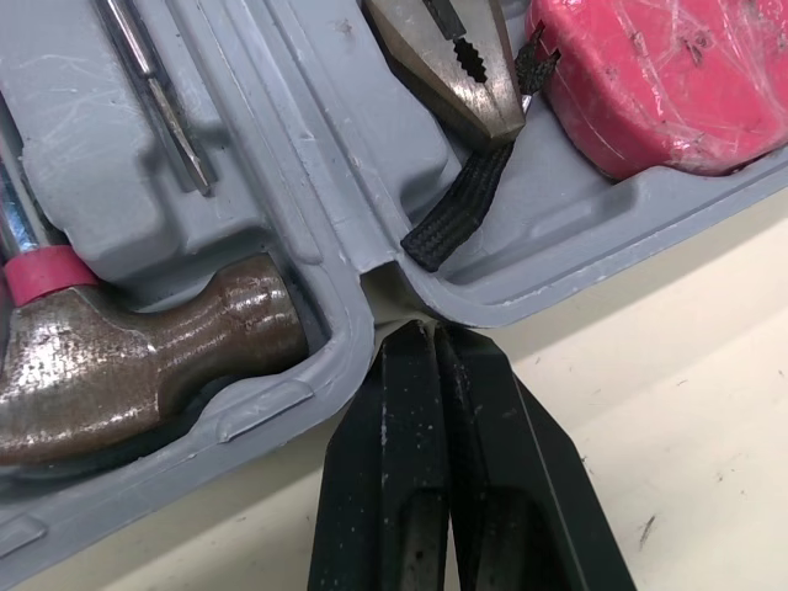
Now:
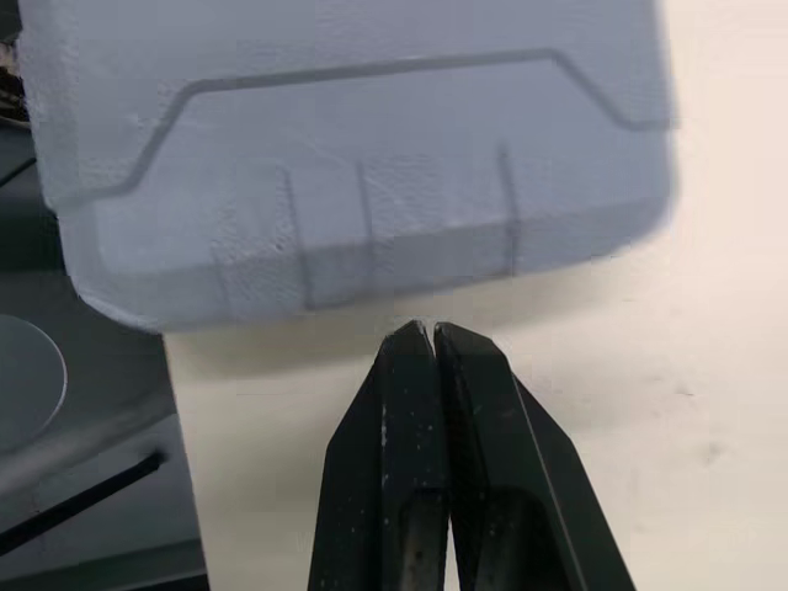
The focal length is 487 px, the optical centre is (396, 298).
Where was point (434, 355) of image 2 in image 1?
on the gripper
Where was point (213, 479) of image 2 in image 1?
out of view
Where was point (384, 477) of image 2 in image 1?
on the gripper
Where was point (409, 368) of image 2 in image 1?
on the gripper
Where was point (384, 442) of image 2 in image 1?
on the gripper
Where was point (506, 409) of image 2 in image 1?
on the gripper
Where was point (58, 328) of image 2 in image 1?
out of view
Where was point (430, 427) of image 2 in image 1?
on the gripper
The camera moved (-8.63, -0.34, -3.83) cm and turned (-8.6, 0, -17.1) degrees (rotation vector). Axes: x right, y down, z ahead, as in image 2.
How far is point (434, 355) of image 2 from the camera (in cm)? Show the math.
In image 1: it moves with the camera, so can't triangulate
Depth by eye ~ 7.7 cm
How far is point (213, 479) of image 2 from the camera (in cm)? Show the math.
In image 1: out of view, so can't triangulate
Depth by eye ~ 12.0 cm
